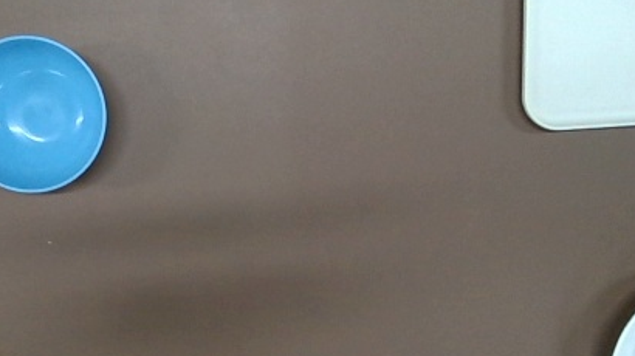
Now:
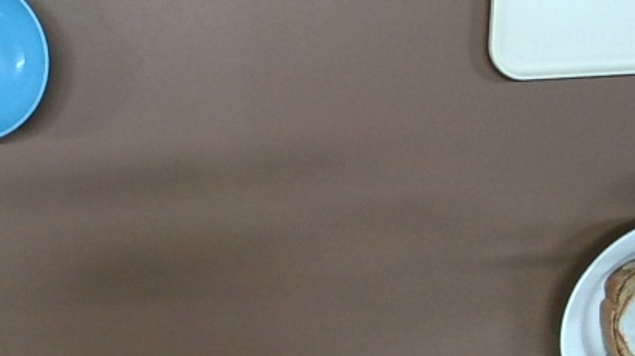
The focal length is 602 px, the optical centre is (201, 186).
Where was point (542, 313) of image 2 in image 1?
out of view
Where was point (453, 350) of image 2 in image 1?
out of view
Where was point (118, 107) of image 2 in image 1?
[168, 159]
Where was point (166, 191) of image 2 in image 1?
[213, 237]
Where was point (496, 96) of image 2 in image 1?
[530, 146]
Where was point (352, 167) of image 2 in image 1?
[391, 215]
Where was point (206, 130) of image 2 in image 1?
[251, 180]
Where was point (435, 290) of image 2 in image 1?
[477, 336]
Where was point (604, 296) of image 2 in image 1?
out of view
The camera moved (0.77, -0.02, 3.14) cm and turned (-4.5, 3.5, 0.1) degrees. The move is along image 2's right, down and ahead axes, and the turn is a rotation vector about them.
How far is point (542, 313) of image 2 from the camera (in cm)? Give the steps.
In image 1: out of view, so can't triangulate
Estimated depth ~ 60.7 cm
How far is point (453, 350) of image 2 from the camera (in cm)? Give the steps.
In image 1: out of view, so can't triangulate
Estimated depth ~ 60.9 cm
